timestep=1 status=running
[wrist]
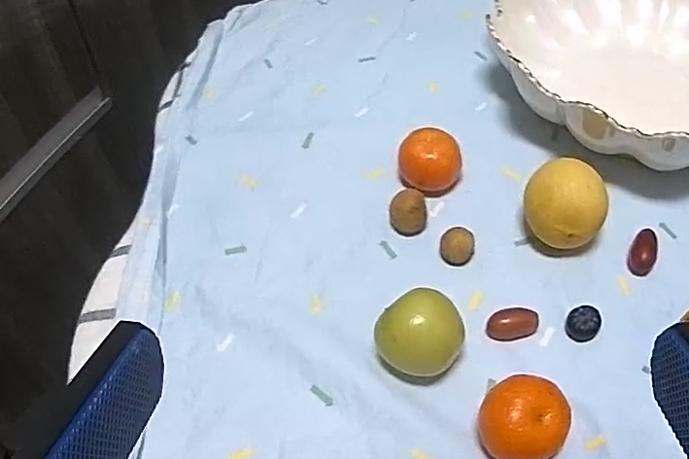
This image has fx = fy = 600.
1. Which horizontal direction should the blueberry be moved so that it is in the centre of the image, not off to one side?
Left.
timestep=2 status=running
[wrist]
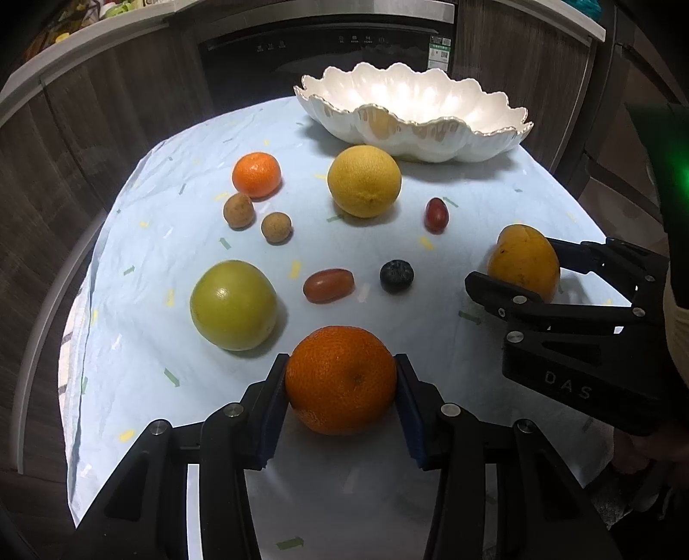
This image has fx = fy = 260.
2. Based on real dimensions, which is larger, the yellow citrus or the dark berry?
The yellow citrus.
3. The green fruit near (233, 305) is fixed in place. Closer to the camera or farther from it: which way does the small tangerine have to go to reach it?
Closer.
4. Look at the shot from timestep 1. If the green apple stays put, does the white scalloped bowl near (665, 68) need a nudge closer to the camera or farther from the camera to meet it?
Closer.
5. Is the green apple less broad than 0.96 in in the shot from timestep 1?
No.
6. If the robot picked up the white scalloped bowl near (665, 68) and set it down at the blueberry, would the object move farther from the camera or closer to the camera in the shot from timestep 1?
Closer.
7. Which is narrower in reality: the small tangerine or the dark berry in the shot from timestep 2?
The dark berry.
